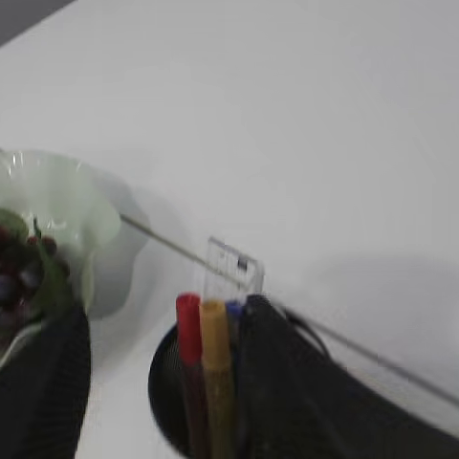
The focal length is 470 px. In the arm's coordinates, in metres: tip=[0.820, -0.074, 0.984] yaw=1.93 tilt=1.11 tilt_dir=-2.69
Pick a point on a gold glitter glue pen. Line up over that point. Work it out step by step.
Gold glitter glue pen: at (213, 313)
Spot straight below the gripper: below the picture
Gap right in the picture: about 0.011 m
Gap up in the picture: about 0.033 m
Picture right, in the arm's axes = (cos(yaw), sin(yaw)) = (cos(1.93), sin(1.93)) = (-0.352, 0.936)
Picture up, in the arm's axes = (-sin(yaw), cos(yaw)) = (-0.936, -0.352)
Move = gap right * picture right + gap up * picture up = 0.011 * (-0.352, 0.936) + 0.033 * (-0.936, -0.352) = (-0.035, -0.001) m
Goal = tip + move = (0.820, -0.074) + (-0.035, -0.001) = (0.785, -0.075) m
Length of the move = sqrt((-0.035)^2 + (-0.001)^2) = 0.035 m
Already lined up (within 0.02 m)? 0.035 >= 0.02, so no
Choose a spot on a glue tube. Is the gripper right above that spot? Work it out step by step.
Glue tube: at (187, 303)
Spot straight below the gripper: below the picture
Gap right in the picture: about 0.000 m
Gap up in the picture: about 0.044 m
Picture right, in the arm's axes = (cos(yaw), sin(yaw)) = (cos(1.93), sin(1.93)) = (-0.352, 0.936)
Picture up, in the arm's axes = (-sin(yaw), cos(yaw)) = (-0.936, -0.352)
Move = gap right * picture right + gap up * picture up = 0.000 * (-0.352, 0.936) + 0.044 * (-0.936, -0.352) = (-0.041, -0.015) m
Goal = tip + move = (0.820, -0.074) + (-0.041, -0.015) = (0.779, -0.089) m
Length of the move = sqrt((-0.041)^2 + (-0.015)^2) = 0.044 m
Lined up (within 0.02 m)? 0.044 >= 0.02, so no
